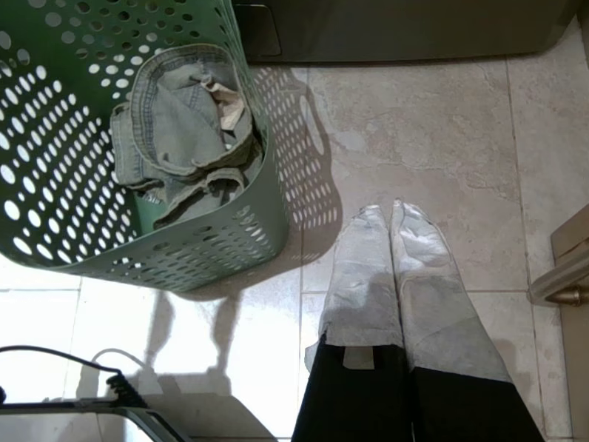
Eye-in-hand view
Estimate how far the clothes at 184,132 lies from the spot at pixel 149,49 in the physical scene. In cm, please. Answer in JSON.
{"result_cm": 12.9}

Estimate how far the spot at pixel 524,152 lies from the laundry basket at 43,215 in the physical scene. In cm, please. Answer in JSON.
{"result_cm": 66.5}

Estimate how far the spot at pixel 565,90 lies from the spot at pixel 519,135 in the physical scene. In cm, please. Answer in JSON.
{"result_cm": 11.6}

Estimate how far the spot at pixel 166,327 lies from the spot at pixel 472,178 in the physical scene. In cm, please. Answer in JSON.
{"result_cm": 51.4}

